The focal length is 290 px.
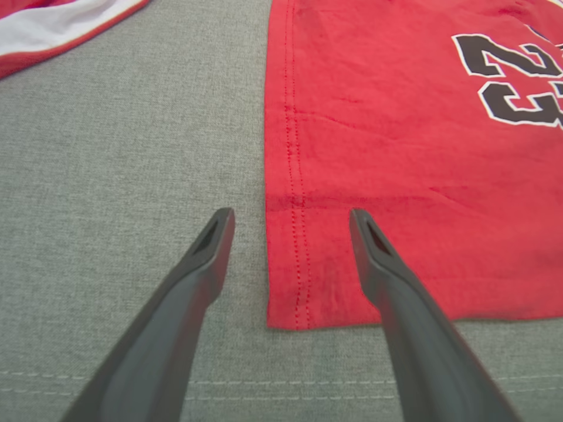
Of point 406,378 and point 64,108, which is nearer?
point 406,378

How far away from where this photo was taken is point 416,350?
6.3 centimetres

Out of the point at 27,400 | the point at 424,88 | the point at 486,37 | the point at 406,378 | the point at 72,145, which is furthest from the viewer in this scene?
the point at 486,37

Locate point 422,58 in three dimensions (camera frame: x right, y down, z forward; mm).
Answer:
(95, -102, 188)

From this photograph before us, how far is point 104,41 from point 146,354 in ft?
0.633

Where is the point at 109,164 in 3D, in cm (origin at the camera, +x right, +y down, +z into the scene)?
(-8.3, -2.2, 13.8)

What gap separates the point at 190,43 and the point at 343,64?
0.319 ft

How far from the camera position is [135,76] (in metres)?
0.160

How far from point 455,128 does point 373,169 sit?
0.062 meters

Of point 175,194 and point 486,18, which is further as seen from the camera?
point 486,18

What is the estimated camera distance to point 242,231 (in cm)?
13.4

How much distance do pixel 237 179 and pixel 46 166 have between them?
3.60 inches

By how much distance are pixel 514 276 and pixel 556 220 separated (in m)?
0.045

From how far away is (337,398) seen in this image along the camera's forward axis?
12.8 cm

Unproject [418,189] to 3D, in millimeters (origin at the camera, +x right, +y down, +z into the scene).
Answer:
(69, -11, 145)

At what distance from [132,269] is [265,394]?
0.079m

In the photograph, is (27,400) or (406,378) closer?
(406,378)

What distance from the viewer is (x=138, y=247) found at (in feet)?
0.419

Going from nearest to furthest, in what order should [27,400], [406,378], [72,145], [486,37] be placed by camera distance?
[406,378] < [27,400] < [72,145] < [486,37]

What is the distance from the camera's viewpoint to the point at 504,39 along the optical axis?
0.686ft

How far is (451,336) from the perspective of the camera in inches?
2.44

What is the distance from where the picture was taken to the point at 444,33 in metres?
0.204

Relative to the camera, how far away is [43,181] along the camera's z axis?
0.132m
